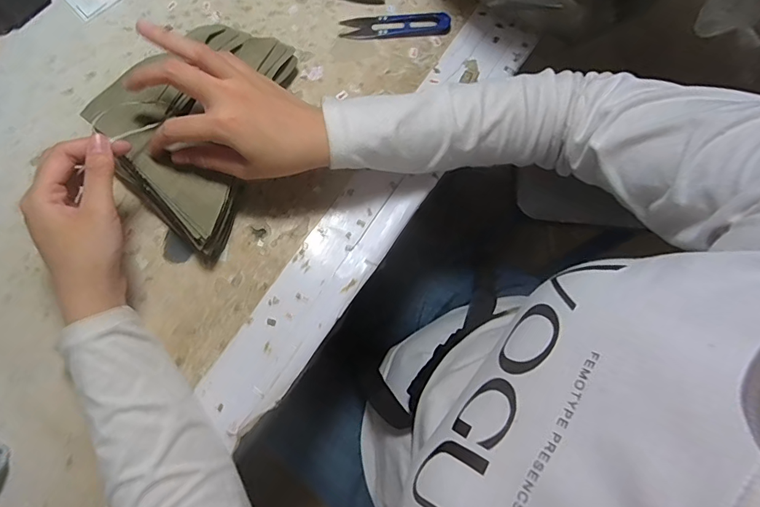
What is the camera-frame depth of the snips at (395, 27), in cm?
41.7
